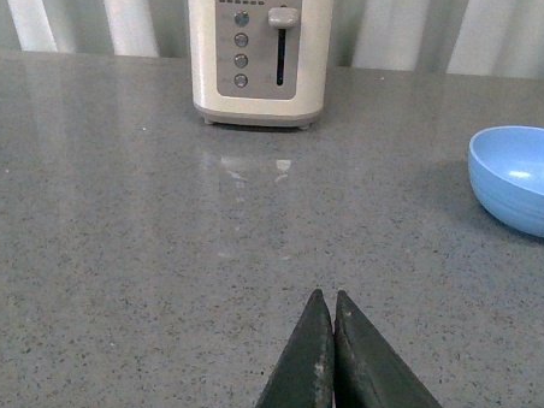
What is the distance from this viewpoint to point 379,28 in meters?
0.75

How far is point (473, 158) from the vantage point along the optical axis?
0.39m

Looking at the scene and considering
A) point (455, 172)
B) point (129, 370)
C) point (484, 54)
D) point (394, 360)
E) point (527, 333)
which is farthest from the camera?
point (484, 54)

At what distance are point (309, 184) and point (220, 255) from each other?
0.13 m

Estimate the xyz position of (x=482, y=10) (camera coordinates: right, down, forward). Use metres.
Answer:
(0.322, -0.297, 0.728)

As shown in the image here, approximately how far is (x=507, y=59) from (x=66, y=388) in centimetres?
80.2

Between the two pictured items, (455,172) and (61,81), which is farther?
(61,81)

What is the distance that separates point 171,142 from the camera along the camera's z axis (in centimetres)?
52.5

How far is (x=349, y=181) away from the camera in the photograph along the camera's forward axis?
18.27 inches

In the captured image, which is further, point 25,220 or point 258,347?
point 25,220

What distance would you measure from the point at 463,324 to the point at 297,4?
0.33 m

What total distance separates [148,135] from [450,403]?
0.41 m

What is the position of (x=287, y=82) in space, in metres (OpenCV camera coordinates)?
(0.016, -0.128, 0.508)

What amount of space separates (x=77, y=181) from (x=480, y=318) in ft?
1.18

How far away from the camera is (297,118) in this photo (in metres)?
0.53

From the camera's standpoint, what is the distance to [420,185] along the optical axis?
462 millimetres

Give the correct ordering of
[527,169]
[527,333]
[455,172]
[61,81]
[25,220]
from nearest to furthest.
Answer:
1. [527,333]
2. [25,220]
3. [527,169]
4. [455,172]
5. [61,81]

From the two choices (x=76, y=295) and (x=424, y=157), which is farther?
(x=424, y=157)

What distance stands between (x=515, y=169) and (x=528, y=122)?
0.716 ft

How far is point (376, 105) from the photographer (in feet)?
2.14

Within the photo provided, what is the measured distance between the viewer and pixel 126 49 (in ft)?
2.62

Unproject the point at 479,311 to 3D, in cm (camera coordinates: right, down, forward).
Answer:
(14.0, 7.2, 31.9)

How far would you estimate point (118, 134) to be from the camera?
54.0 centimetres
